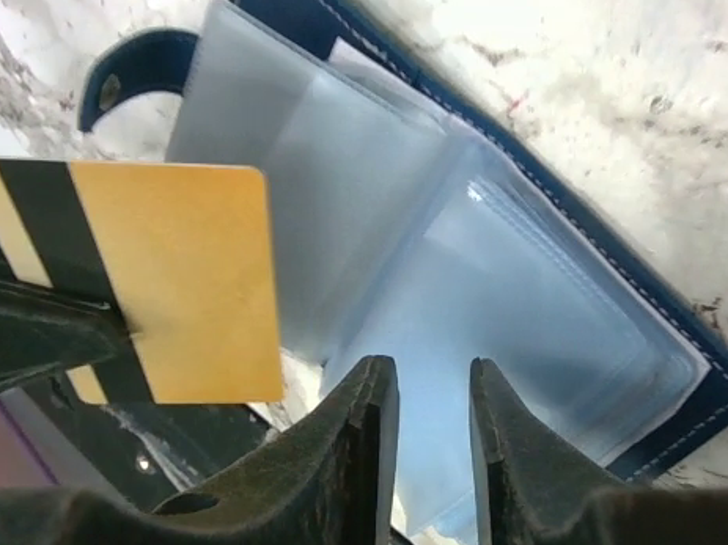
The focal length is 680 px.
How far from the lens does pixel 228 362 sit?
17.8 centimetres

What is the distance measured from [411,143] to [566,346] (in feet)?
0.19

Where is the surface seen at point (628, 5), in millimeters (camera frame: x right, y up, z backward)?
(50, 51, -125)

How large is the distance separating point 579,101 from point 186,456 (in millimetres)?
245

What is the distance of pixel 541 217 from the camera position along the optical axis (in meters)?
0.15

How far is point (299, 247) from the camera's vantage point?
18.6 centimetres

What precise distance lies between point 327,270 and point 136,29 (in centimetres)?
11.7

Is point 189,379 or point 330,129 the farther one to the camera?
point 189,379

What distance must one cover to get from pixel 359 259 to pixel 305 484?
4.15 inches

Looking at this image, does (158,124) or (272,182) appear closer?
(272,182)

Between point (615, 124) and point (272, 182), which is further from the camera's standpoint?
point (272, 182)

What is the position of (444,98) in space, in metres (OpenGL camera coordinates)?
(0.019, 0.040, -0.156)

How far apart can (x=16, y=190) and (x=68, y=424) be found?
29.4 cm

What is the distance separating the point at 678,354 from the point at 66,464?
15.22 inches

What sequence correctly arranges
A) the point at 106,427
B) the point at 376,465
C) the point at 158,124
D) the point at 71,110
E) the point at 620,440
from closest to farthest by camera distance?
the point at 376,465 → the point at 620,440 → the point at 158,124 → the point at 71,110 → the point at 106,427

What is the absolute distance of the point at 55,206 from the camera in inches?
5.54

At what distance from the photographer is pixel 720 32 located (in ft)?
0.38

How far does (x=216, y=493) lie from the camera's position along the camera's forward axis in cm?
7.8

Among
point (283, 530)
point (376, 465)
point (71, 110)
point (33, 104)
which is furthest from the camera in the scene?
point (33, 104)

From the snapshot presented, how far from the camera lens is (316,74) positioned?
155mm

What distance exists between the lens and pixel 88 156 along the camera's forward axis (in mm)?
293

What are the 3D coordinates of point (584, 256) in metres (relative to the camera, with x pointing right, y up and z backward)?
(0.048, 0.003, -0.143)

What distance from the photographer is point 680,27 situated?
0.12 meters
